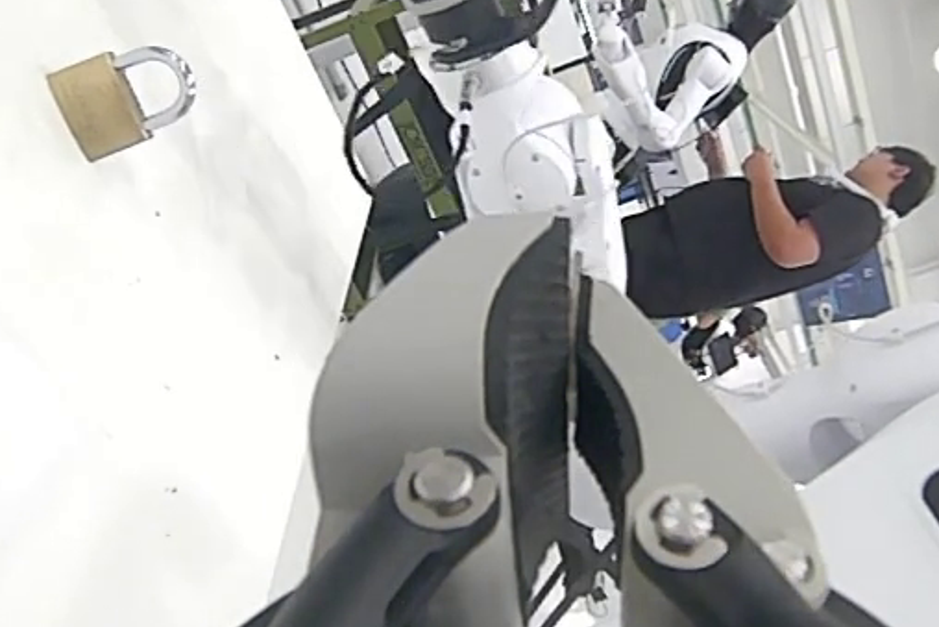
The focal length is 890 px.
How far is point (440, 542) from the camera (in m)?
0.085
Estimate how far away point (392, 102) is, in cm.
193.8
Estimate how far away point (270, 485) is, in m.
0.494
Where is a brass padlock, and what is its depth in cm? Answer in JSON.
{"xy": [104, 117], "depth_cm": 41.7}
